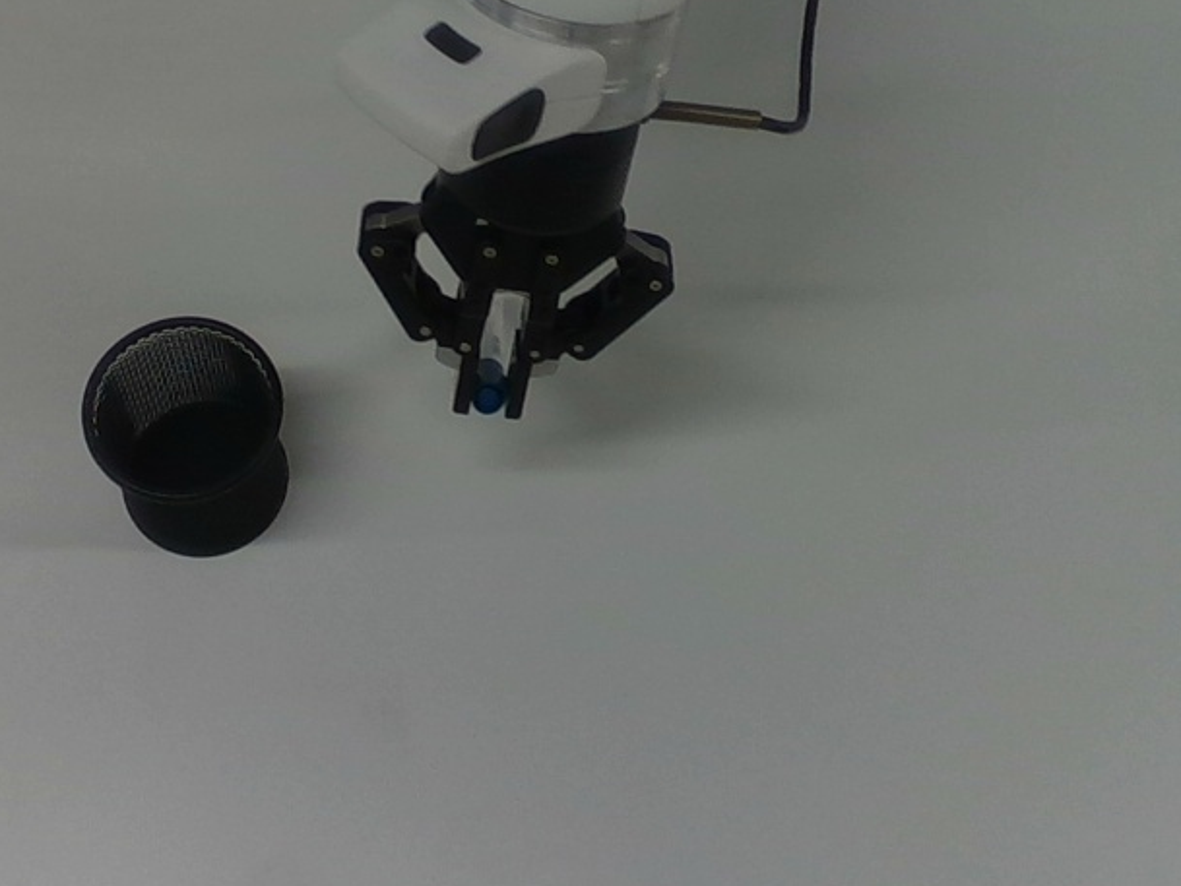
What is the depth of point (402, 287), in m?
0.72
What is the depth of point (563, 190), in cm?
64.9
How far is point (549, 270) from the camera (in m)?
0.70
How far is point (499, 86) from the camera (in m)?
0.59
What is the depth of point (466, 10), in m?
0.61
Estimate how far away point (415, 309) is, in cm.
72.5
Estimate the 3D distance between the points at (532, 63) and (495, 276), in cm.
13.4
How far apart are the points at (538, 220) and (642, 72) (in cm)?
7.6
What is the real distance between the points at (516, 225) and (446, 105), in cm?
8.9
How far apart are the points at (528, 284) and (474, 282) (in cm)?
2.4
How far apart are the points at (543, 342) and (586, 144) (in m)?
0.12
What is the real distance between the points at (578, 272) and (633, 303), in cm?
2.8
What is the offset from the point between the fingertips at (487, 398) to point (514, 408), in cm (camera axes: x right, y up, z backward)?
1.2, -0.4, 1.2
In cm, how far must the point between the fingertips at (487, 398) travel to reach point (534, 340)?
5.4
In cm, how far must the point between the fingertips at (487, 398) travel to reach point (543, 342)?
5.4
